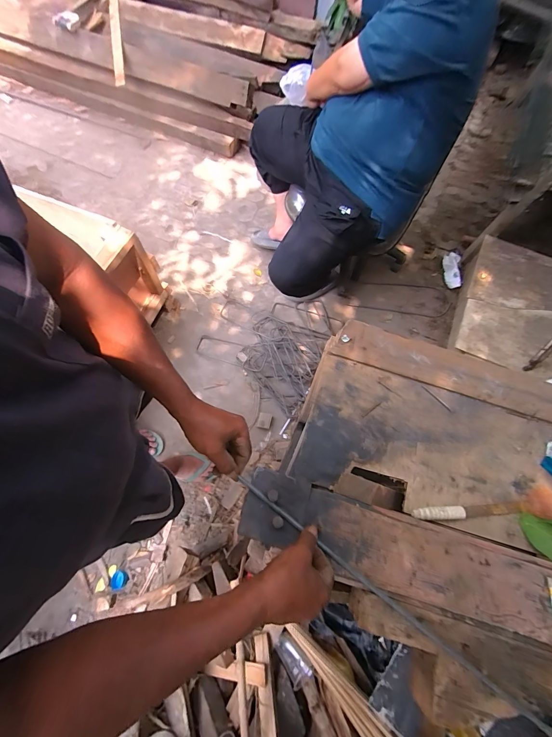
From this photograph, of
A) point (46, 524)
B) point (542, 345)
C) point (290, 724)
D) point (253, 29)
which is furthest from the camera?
point (253, 29)

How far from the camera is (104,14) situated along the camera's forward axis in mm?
1742

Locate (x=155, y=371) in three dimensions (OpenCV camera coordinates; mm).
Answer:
(-161, 4, 416)

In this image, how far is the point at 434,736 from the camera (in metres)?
0.60

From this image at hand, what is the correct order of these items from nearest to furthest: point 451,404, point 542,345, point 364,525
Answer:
1. point 364,525
2. point 451,404
3. point 542,345

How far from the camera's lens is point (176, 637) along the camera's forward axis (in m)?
0.31

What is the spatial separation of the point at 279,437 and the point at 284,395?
179 mm

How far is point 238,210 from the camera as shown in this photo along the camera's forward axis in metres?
1.71

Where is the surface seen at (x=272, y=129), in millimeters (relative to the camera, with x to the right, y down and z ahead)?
(-12, -896, 1173)

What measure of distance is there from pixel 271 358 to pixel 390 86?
3.089ft

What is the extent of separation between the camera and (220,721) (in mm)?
752

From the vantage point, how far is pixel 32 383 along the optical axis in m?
0.24

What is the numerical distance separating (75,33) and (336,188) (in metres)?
1.98

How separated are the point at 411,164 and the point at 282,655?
136.9 centimetres

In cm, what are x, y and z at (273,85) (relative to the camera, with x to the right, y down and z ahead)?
(-1.2, -159.7, 176.1)

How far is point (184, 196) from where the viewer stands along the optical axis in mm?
1721

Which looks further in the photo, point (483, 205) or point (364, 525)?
point (483, 205)

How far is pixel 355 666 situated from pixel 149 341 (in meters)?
0.90

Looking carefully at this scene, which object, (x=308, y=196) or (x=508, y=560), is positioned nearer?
(x=508, y=560)

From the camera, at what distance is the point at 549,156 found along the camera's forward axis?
3.537 feet

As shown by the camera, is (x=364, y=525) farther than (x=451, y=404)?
No

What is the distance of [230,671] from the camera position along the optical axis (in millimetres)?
805

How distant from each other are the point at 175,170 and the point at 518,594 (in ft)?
7.18
